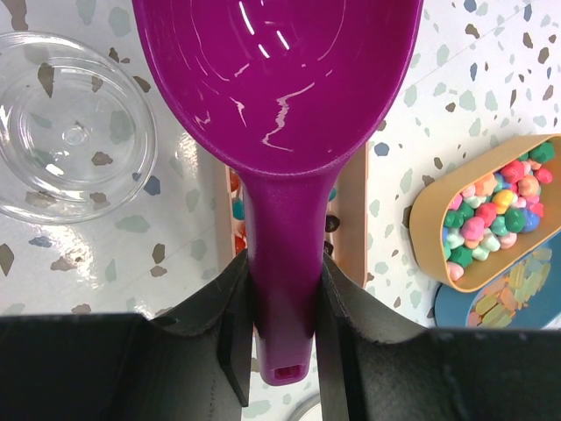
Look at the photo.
how far the spot at (291,408) from the spot at (101,241)
(in inches) Number only. 8.4
Give me the depth of the spot at (216,401). (in inches) Number only. 2.7
the spot at (124,154) vs the spot at (201,125), which is further away spot at (124,154)
